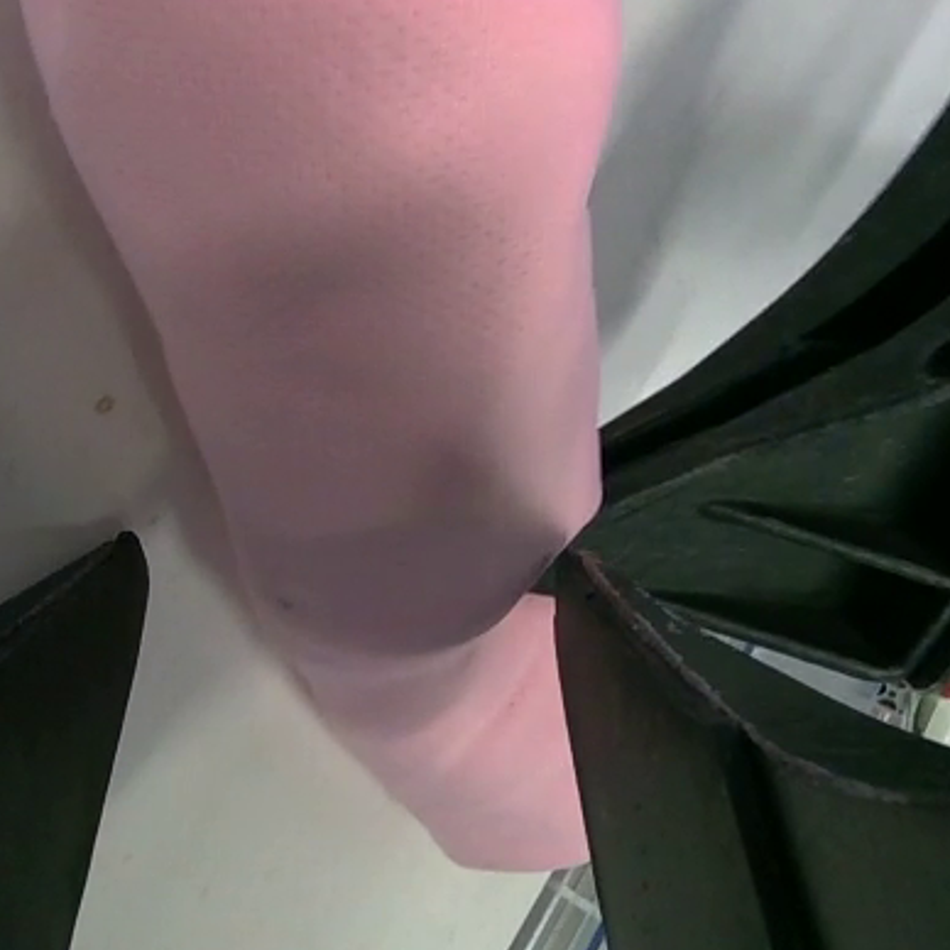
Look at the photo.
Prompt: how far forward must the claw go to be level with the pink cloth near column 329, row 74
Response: 0.3 inches

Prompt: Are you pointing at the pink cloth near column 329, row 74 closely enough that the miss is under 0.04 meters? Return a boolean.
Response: false

